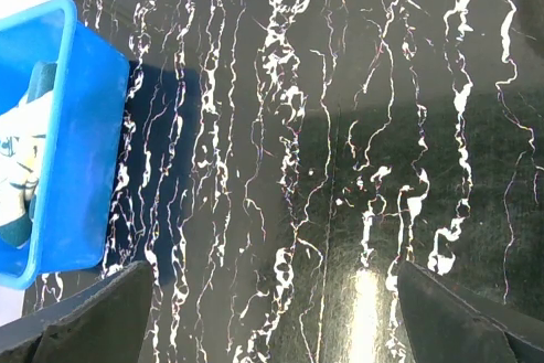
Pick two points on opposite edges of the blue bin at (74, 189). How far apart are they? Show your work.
Real size ≈ 38.5 cm
Edges: (12, 287), (53, 1)
Size in pixels = √((53 - 12)² + (287 - 1)²) = 289 px
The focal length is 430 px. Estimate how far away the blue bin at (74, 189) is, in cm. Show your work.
Distance = focal length · real size / size in pixels = 430 · 38.5 / 289 = 57.3 cm
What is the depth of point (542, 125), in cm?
36.7
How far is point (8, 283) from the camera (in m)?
0.56
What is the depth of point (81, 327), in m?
0.10
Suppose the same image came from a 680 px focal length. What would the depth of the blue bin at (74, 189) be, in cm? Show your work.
Distance = focal length · real size / size in pixels = 680 · 38.5 / 289 = 90.6 cm
